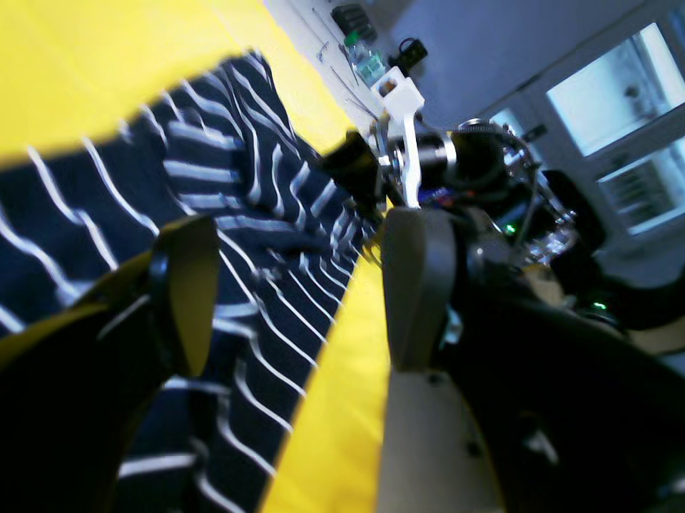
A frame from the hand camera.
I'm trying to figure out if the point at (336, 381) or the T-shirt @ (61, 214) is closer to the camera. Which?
the T-shirt @ (61, 214)
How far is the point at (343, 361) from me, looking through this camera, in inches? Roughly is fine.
That's 12 inches.
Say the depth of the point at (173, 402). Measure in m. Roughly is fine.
0.18 meters, roughly.
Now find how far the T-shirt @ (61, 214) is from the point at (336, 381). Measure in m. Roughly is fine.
That's roughly 0.21 meters.
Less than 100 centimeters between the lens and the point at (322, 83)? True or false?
true
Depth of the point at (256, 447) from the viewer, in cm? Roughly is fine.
I'd say 20 centimeters.
